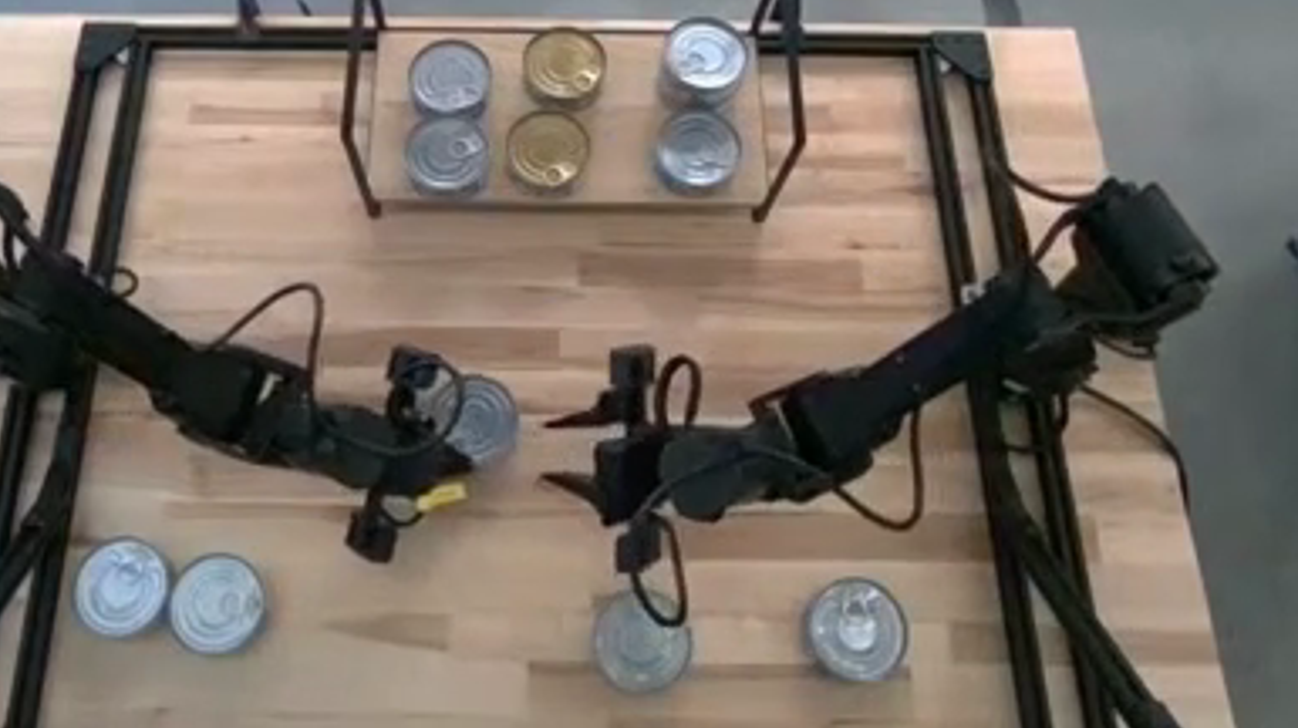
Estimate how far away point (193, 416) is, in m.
0.793
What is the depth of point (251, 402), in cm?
83.3
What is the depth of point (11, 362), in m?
0.891
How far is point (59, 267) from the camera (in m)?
0.694
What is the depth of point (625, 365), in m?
0.864
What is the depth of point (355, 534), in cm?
91.6
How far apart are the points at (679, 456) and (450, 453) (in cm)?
26.2
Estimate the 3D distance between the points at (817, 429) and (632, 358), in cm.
15.3
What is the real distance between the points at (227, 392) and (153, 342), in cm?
8.0
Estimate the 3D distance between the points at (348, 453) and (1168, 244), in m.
0.566
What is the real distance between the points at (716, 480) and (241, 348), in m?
0.375
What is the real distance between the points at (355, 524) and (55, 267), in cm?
36.2
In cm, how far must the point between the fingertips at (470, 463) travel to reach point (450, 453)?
3.4
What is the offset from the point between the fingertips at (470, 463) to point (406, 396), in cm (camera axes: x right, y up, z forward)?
-5.4, 7.0, -4.8
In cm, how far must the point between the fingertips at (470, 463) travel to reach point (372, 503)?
10.5
